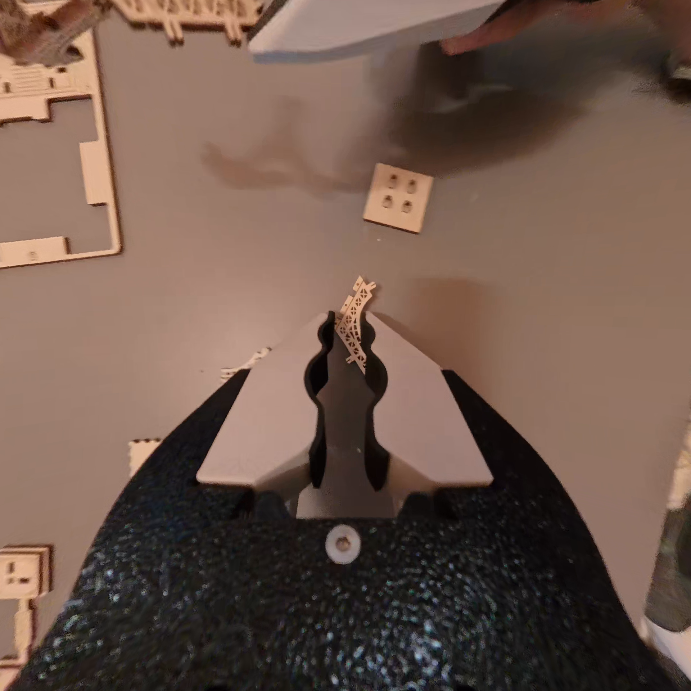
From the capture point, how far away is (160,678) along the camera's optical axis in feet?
0.122

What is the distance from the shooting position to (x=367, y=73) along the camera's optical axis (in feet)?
0.532

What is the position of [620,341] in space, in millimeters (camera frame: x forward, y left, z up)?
(166, -157, 2)

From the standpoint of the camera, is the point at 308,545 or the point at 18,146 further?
the point at 18,146

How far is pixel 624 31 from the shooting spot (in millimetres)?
165

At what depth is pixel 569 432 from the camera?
0.542ft

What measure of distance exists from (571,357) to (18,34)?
0.806ft

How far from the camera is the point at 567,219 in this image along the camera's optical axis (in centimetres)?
16.5

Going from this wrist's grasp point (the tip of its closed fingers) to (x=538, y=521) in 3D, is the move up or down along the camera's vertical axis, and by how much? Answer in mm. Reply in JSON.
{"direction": "down", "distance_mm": 49}

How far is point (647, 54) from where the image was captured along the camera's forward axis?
16.6cm

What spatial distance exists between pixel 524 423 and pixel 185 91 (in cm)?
26.5

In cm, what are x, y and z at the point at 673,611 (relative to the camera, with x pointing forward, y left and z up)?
(18.3, -20.7, -16.8)

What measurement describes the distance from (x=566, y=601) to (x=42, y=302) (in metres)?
0.237

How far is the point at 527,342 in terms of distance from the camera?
0.541 ft

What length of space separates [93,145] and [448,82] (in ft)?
0.648

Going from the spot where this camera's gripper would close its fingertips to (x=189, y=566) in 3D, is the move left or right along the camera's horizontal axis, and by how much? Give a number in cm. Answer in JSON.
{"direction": "left", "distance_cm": 2.5}

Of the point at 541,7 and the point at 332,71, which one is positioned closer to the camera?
the point at 541,7

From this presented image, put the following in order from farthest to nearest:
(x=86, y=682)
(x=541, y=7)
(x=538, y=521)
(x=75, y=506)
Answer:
(x=75, y=506) > (x=541, y=7) > (x=538, y=521) > (x=86, y=682)

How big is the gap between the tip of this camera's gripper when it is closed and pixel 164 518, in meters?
0.113

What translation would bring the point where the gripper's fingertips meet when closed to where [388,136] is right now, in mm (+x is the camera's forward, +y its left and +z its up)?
(10, -24, 103)

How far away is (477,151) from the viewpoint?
6.45 inches

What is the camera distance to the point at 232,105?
161 mm

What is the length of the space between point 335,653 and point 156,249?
0.184m

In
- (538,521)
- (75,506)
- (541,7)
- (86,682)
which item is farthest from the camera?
(75,506)

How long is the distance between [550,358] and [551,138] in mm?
125

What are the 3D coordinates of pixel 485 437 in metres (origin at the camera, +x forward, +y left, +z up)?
(0.074, -0.036, -0.024)
